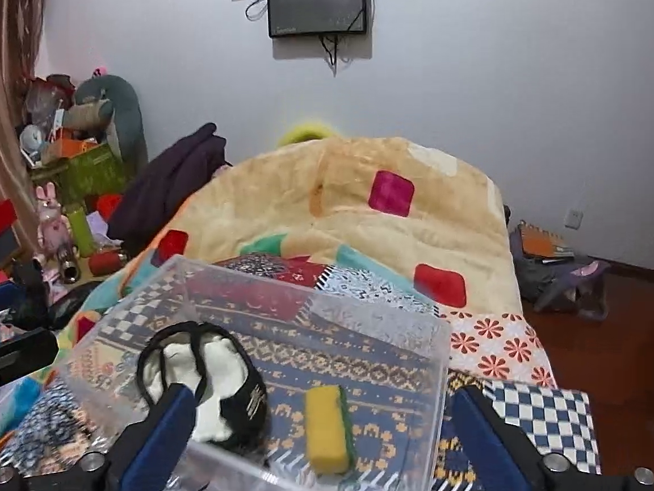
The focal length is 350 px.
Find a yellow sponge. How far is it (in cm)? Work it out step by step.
Pixel: (330, 445)
Opposite edges: (305, 431), (350, 428)
Size in the image = √((350 - 305)² + (431 - 428)²) = 45 px
Physical size ≈ 3.0 cm
Distance = focal length × physical size / size in the image = 350 × 3.0 / 45 = 23.3 cm
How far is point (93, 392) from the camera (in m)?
0.190
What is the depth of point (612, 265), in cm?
139.6
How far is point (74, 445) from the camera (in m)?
0.225
